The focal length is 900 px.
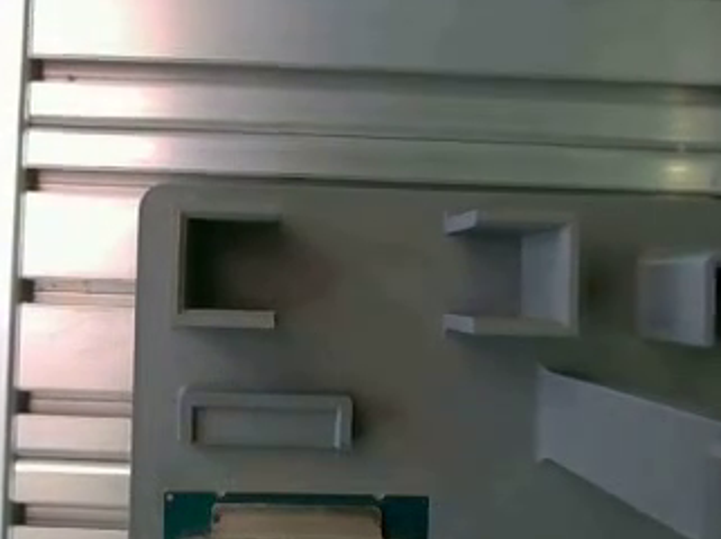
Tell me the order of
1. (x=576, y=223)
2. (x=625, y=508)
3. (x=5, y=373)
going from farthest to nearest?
(x=625, y=508) → (x=5, y=373) → (x=576, y=223)

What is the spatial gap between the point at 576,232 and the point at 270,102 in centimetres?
11.5

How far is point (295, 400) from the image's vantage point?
30.1cm

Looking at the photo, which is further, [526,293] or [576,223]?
[526,293]

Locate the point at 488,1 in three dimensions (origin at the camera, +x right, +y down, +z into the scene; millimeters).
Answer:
(46, -97, 330)

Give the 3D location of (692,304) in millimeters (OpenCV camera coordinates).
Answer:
(103, 11, 296)

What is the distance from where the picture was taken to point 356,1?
1.062 feet

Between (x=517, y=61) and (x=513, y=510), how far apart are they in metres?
0.160

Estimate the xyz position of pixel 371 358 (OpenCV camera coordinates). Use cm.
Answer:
(0.3, 3.1, 31.6)

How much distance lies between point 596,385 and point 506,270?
58 mm

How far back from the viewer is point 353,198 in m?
0.316

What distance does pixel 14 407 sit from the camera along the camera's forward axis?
30.8 centimetres

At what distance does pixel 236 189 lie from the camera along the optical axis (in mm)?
314

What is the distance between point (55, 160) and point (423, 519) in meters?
0.204

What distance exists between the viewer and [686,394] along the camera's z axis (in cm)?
33.2

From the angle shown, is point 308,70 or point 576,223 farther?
point 308,70

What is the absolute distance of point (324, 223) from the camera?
1.032ft

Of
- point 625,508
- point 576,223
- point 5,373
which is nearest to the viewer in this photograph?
point 576,223

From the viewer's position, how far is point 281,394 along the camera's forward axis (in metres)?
0.301

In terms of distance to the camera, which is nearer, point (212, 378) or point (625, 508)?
point (212, 378)

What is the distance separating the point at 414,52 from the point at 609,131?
0.250ft

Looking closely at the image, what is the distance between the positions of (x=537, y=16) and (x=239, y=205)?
0.136 m

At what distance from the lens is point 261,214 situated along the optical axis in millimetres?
277
